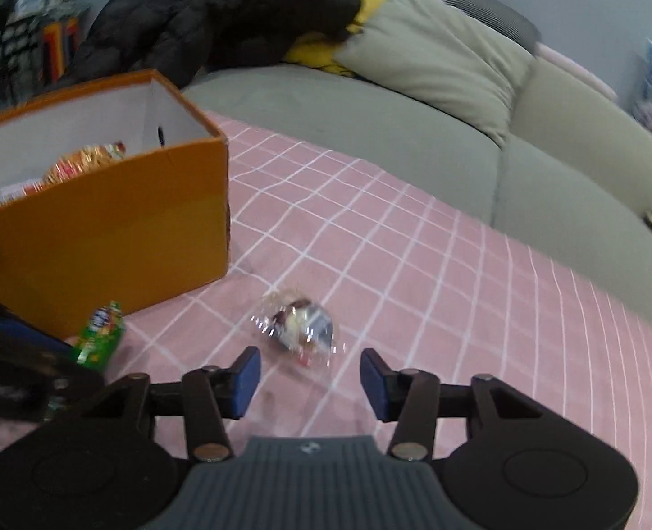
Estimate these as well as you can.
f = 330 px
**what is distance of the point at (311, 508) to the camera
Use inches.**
1.6 inches.

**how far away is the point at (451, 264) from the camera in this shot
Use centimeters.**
31.9 centimeters.

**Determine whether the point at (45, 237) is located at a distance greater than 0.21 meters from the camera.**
No.

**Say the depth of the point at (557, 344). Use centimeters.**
26.7 centimeters.

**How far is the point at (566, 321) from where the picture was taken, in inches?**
11.6 inches.

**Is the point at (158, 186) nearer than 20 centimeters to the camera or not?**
Yes.

